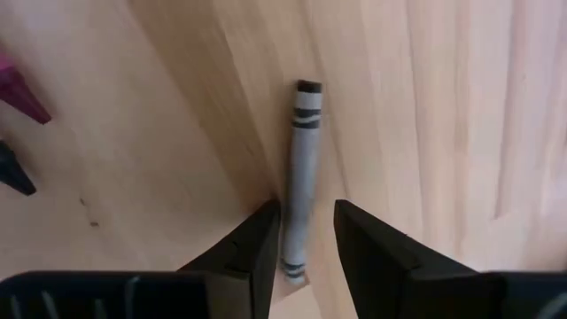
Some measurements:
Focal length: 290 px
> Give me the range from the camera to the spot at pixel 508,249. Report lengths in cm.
17.4 cm
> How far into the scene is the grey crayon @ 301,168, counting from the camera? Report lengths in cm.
9.9 cm
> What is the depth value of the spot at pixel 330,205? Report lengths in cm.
11.7 cm
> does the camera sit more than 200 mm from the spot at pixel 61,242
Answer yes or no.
No
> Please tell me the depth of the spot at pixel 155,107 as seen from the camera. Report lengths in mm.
84 mm
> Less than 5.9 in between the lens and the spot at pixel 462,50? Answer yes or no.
Yes
